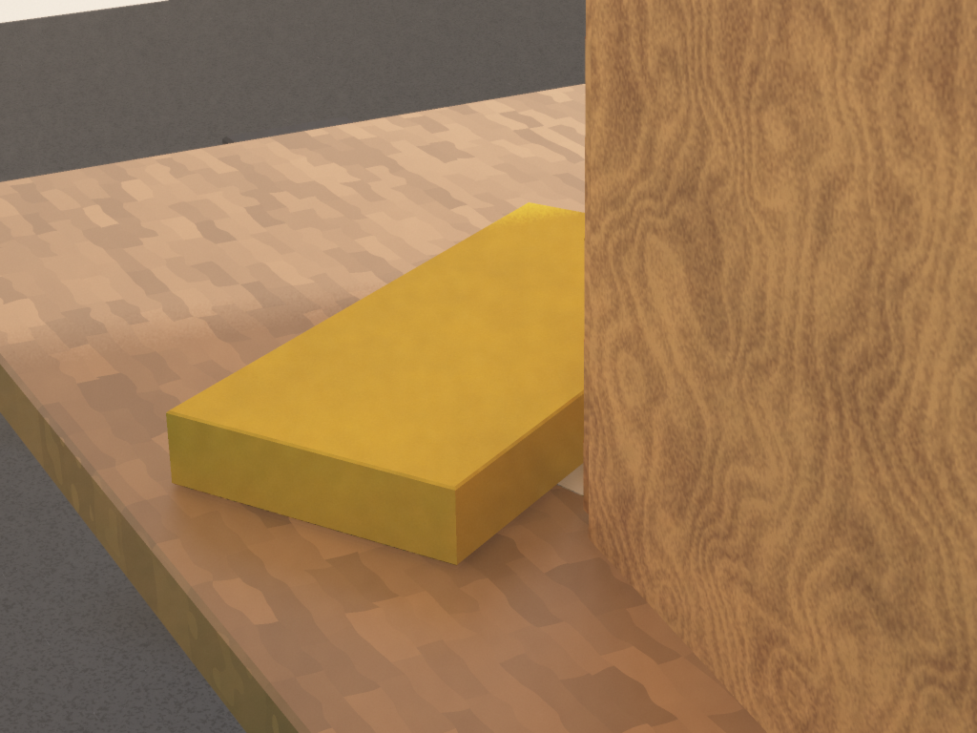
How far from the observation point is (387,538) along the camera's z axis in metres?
0.680

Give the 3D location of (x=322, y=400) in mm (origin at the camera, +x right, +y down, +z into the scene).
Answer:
(-58, 12, 719)

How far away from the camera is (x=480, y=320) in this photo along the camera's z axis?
2.572ft

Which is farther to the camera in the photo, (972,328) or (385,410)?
(385,410)

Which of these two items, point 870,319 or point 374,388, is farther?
point 374,388

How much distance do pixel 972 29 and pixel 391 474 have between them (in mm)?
292

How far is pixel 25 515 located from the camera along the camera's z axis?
8.879 ft

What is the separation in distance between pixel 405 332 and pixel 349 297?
11.7 cm

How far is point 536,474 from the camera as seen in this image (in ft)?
2.311

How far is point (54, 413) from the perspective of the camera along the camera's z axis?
0.782 m

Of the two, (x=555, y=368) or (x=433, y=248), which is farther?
(x=433, y=248)

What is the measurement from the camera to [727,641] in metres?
0.595

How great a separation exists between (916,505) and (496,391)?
0.854ft

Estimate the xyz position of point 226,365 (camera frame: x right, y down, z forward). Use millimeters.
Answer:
(-105, -1, 821)

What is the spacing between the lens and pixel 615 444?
0.650 m

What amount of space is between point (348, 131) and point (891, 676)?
654mm

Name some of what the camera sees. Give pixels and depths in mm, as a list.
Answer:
- box (413,399): 719 mm

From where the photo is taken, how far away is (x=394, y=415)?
2.320 feet
